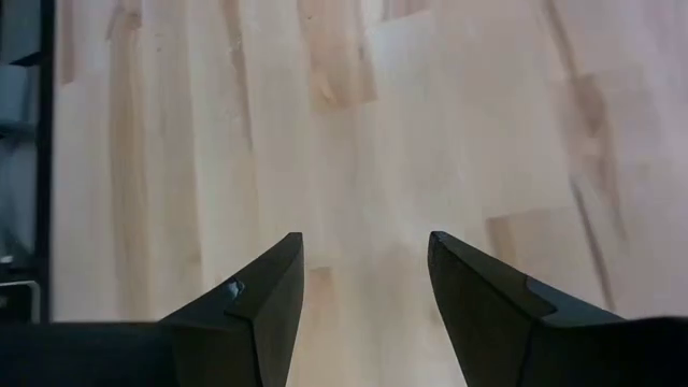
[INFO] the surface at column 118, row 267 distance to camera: 249 millimetres
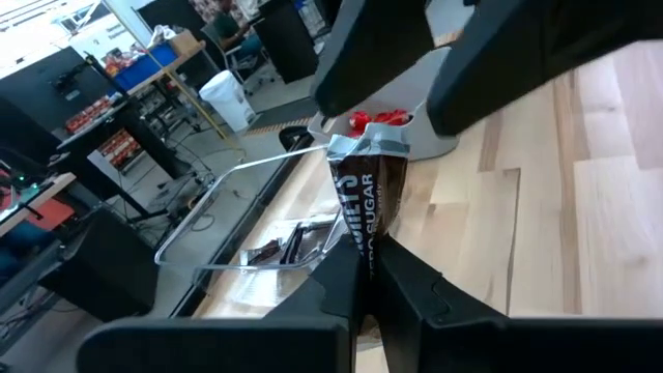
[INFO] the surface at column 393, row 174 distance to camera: 92 millimetres
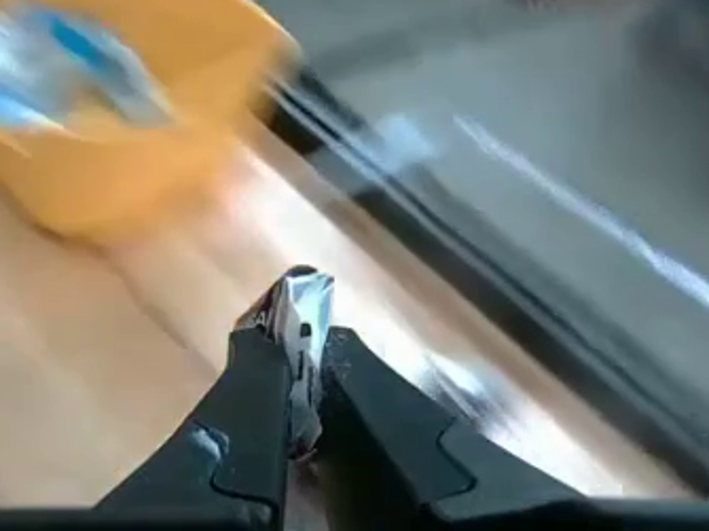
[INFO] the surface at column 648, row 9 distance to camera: 3081 millimetres
